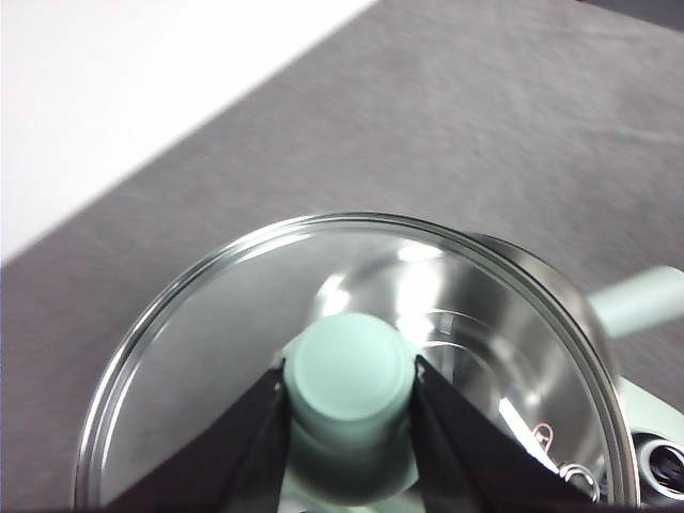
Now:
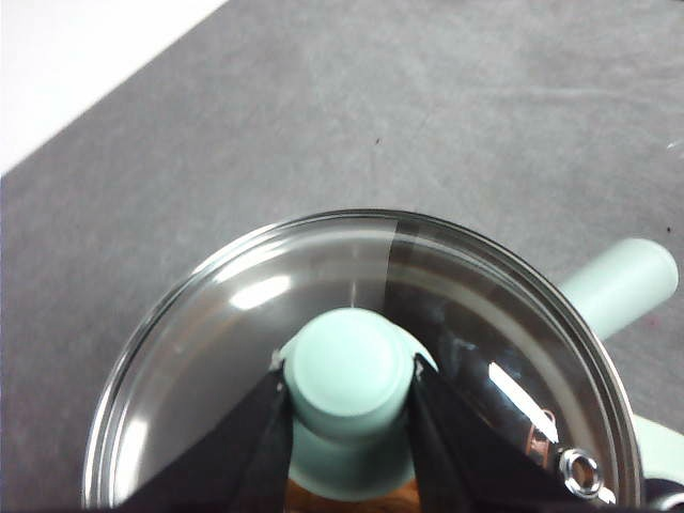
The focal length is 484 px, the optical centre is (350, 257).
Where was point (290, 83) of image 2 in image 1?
[409, 92]
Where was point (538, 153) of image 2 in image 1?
[613, 184]
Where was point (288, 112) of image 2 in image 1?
[405, 117]
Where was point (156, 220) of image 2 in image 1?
[295, 190]
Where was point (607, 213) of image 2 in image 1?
[662, 244]
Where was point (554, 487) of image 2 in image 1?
on the gripper
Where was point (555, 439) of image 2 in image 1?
moved
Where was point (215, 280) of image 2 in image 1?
moved
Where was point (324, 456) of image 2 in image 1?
moved
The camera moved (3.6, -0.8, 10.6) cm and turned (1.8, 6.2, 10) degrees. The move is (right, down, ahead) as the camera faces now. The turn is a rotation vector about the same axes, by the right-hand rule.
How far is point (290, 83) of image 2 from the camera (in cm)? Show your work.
In image 1: (409, 92)
Lens distortion: small
Corrected for the turn = (409, 92) rotated by (-1.8, -6.2, -10) degrees = (329, 106)
Parallax in x = 329 - 290 = 39 px
Pixels from centre = 329 - 350 = -21 px
Depth = (focal length * move right - pixels from centre * move ahead) / parallax = (484 * 3.6 - (-21) * 10.6) / 39 = (1742.4 - (-222.6)) / 39 = 1965 / 39 = 50.4 cm
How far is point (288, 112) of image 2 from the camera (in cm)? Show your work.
In image 1: (405, 117)
Lens distortion: small
Corrected for the turn = (405, 117) rotated by (-1.8, -6.2, -10) degrees = (329, 131)
Parallax in x = 329 - 288 = 41 px
Pixels from centre = 329 - 350 = -21 px
Depth = (focal length * move right - pixels from centre * move ahead) / parallax = (484 * 3.6 - (-21) * 10.6) / 41 = (1742.4 - (-222.6)) / 41 = 1965 / 41 = 47.9 cm
